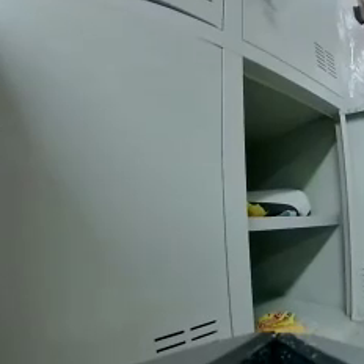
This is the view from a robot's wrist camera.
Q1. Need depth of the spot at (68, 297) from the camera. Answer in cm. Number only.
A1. 17.4

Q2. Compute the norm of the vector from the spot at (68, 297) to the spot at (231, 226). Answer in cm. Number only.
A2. 16.3

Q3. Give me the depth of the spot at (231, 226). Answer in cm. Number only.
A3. 24.6

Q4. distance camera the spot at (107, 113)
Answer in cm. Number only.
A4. 21.5

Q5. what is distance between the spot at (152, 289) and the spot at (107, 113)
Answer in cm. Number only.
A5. 15.4

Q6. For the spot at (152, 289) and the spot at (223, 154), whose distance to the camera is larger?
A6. spot at (223, 154)

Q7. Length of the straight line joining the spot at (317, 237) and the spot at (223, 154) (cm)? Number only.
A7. 35.8

